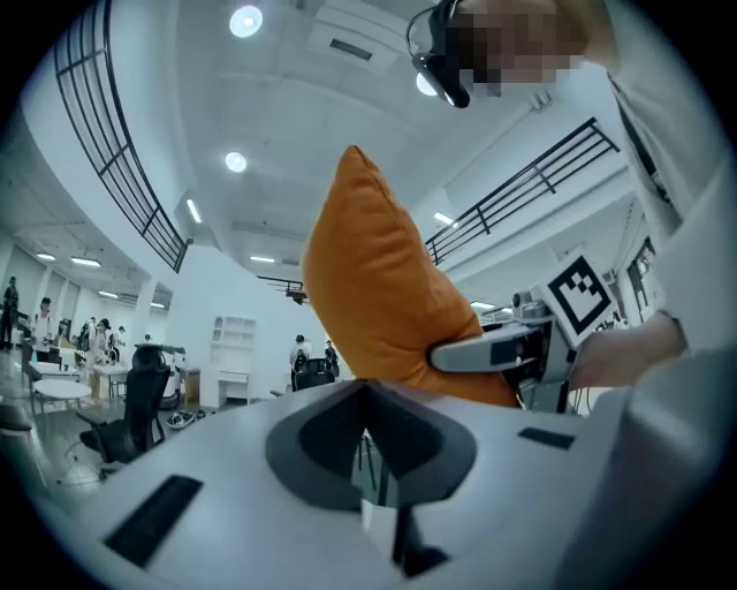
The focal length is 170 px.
Q: What is the distance between the camera and the point at (233,299)?
A. 3.5 m
B. 8.4 m
C. 5.4 m
D. 2.3 m
A: A.
Q: Checking: how far is the point at (245,180) from my camera right now?
A. 4.2 m
B. 2.4 m
A: A.
Q: Which is the more distant of the point at (388,152) and the point at (215,314)?
A. the point at (388,152)
B. the point at (215,314)
A: A.
Q: Is the point at (302,308) or the point at (468,161) the nearer one?
A. the point at (468,161)
B. the point at (302,308)
A: A.
Q: What's the distance from my viewpoint to the point at (454,174)?
A. 3.4 m
B. 1.6 m
A: A.
Q: Between the point at (388,152) and the point at (454,174), how far is it?
A. 3.9 m
B. 1.8 m
A: B.
